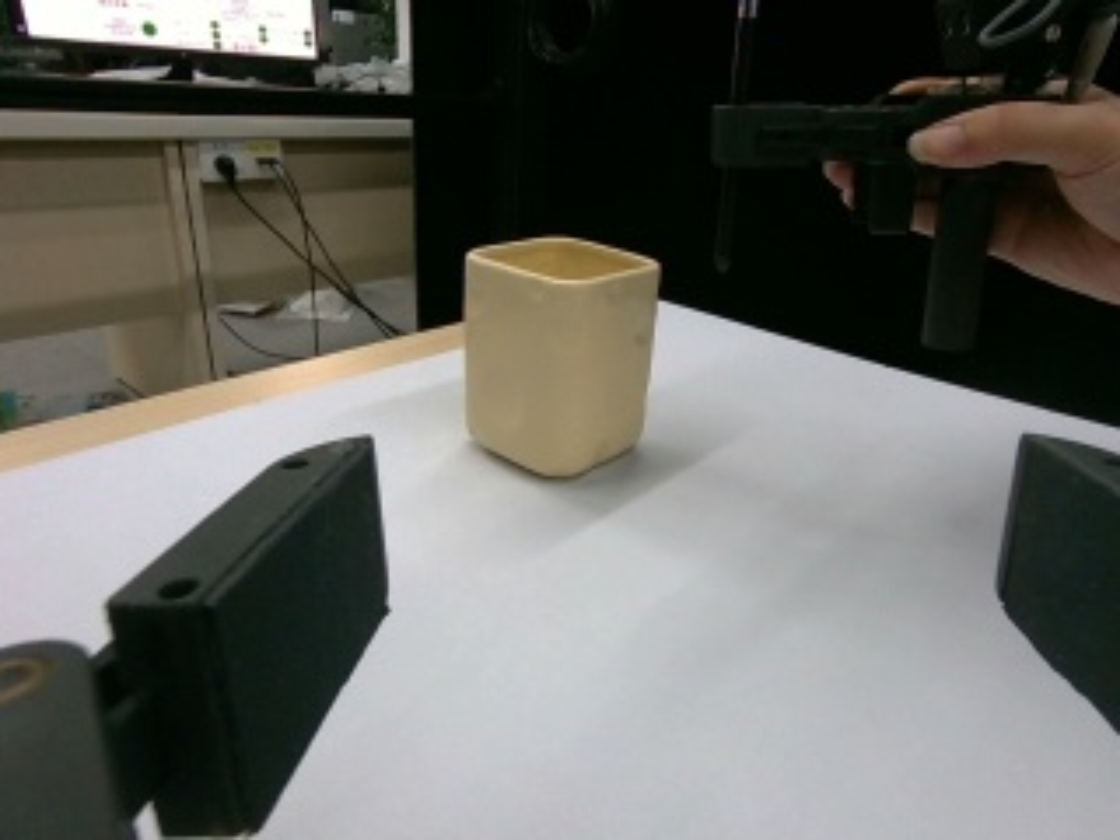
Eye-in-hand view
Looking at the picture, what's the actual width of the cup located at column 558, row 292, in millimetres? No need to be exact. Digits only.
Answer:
98
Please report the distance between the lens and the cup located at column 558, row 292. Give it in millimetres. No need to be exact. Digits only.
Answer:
357
